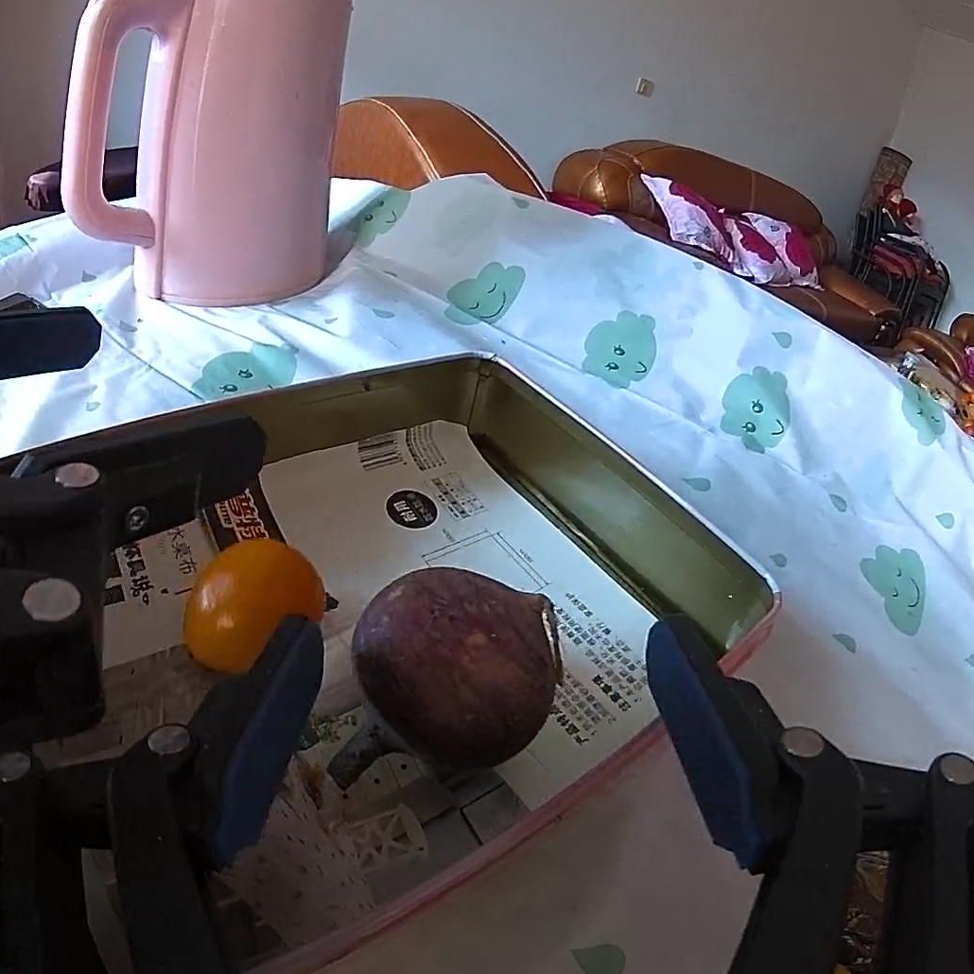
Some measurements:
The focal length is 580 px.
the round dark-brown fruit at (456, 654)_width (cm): 4.7
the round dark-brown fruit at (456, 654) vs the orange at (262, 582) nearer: round dark-brown fruit
